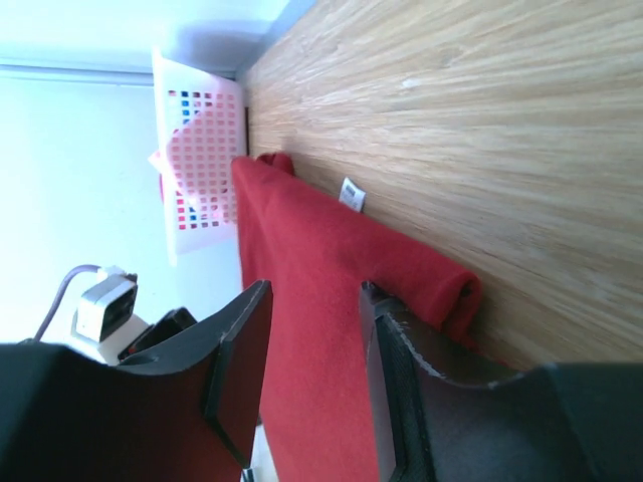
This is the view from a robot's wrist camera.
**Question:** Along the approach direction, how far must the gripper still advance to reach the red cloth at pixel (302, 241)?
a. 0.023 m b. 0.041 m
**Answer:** b. 0.041 m

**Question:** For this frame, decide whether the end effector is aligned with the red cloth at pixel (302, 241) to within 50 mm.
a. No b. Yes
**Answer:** b. Yes

